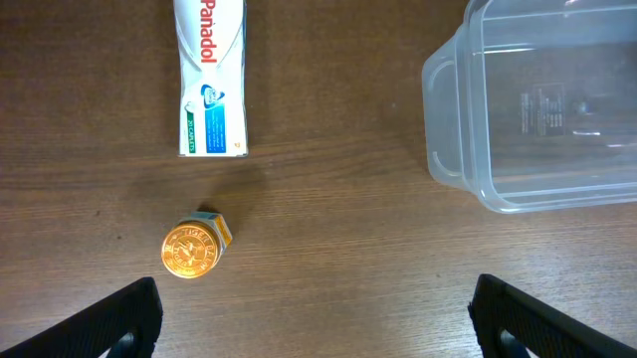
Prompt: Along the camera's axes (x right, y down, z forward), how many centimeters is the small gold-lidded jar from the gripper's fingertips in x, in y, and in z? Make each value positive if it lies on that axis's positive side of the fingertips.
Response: (-8.3, 0.8, 12.6)

